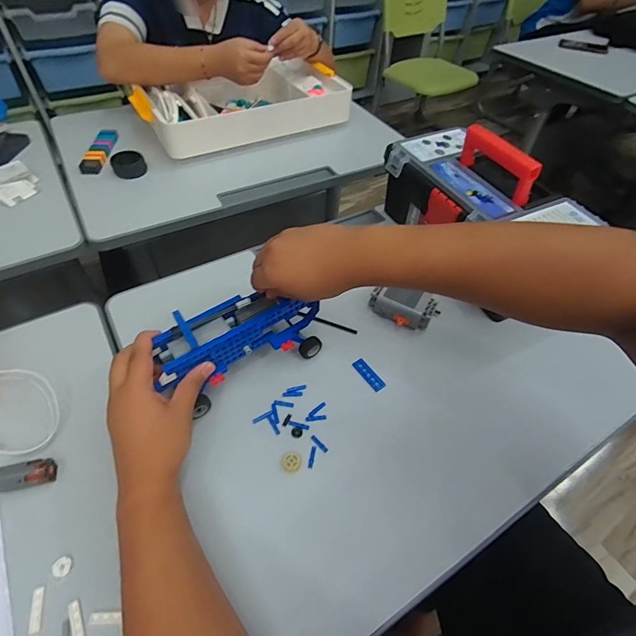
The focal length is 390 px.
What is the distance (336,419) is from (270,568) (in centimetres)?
16.0

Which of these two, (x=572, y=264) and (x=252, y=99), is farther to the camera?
(x=252, y=99)

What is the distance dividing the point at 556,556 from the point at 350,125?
917mm

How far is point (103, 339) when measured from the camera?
0.509 metres

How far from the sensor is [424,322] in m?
0.538

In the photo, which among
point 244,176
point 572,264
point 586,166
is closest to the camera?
point 572,264

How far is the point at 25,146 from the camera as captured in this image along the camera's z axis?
0.787 m

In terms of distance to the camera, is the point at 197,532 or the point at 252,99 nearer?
the point at 197,532

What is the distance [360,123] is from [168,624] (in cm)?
97.7

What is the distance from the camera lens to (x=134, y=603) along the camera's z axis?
29.0 centimetres

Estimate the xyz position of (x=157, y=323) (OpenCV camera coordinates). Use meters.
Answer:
(-0.214, 0.007, 0.524)

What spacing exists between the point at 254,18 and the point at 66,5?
1012 mm

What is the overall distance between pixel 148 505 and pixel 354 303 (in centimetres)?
36.2

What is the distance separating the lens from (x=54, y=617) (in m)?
0.330

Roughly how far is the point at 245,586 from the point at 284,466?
109 mm

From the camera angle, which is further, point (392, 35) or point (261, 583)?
point (392, 35)

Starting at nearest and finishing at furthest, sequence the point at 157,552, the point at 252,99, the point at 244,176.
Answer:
the point at 157,552 < the point at 244,176 < the point at 252,99

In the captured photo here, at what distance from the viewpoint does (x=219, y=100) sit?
92.7 centimetres

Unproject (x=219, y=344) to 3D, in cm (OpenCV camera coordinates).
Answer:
(-10.6, 2.9, 42.3)

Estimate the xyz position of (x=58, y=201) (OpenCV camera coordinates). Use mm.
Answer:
(-466, -209, 705)

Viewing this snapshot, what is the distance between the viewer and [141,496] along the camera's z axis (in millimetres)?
322

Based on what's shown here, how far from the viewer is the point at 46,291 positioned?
0.985 m

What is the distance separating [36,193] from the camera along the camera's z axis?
2.305 ft
